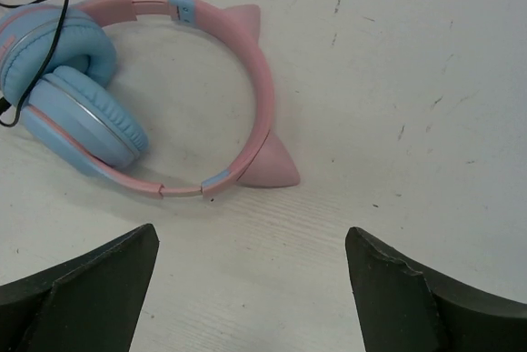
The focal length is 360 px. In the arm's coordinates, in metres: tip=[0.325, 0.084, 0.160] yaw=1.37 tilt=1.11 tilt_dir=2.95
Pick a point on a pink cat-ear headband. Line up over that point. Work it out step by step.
Pink cat-ear headband: pixel (261, 92)
Going straight down, the gripper lands at: (259, 255)
Offset right in the picture ≈ 0.001 m
Offset up in the picture ≈ 0.133 m
Picture right, in the arm's axes = (cos(yaw), sin(yaw)) = (cos(1.37), sin(1.37)) = (0.199, 0.980)
Picture up, in the arm's axes = (-sin(yaw), cos(yaw)) = (-0.980, 0.199)
Move = offset right * picture right + offset up * picture up = 0.001 * (0.199, 0.980) + 0.133 * (-0.980, 0.199) = (-0.130, 0.027) m
New position = tip + move = (0.325, 0.084) + (-0.130, 0.027) = (0.195, 0.111) m
Length of the move = sqrt((-0.130)^2 + 0.027^2) = 0.133 m
Lined up before the move (within 0.02 m)? 0.133 >= 0.02, so no
